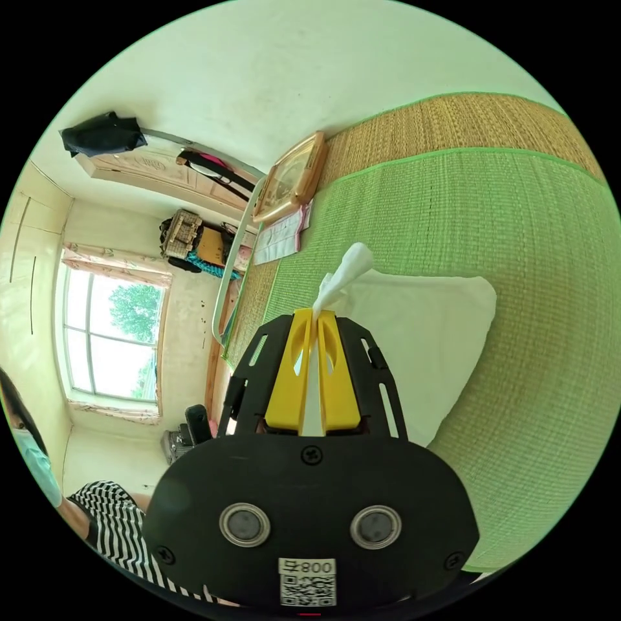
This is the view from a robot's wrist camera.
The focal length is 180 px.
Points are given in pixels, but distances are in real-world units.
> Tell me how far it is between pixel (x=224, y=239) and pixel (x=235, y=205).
Approx. 52.1 cm
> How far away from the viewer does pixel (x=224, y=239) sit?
Approx. 181.5 cm
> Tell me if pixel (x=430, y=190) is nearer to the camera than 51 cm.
Yes
